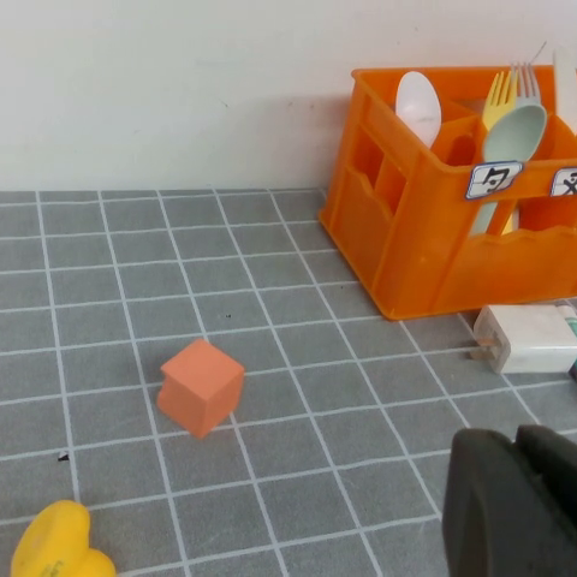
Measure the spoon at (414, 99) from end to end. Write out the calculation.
True span ~ 4.2 cm
Edges: (400, 83), (439, 127)
Span in the image = sqrt((439 - 400)**2 + (127 - 83)**2) = 59 px
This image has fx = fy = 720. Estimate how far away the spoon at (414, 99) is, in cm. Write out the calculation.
Distance = focal length * true span / span in the image = 720 * 4.2 / 59 = 51.3 cm
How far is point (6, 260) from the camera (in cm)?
55.9
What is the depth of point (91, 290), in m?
0.544
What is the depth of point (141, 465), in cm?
42.9
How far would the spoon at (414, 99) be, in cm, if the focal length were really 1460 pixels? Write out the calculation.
Distance = focal length * true span / span in the image = 1460 * 4.2 / 59 = 103.9 cm
